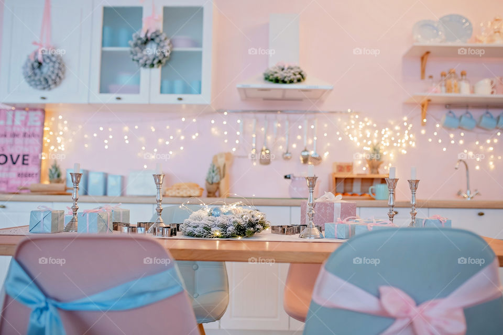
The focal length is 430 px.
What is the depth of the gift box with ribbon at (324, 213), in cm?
147.7
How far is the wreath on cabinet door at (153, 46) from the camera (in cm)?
267.8
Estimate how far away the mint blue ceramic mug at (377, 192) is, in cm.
256.8
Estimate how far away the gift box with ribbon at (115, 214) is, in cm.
143.1
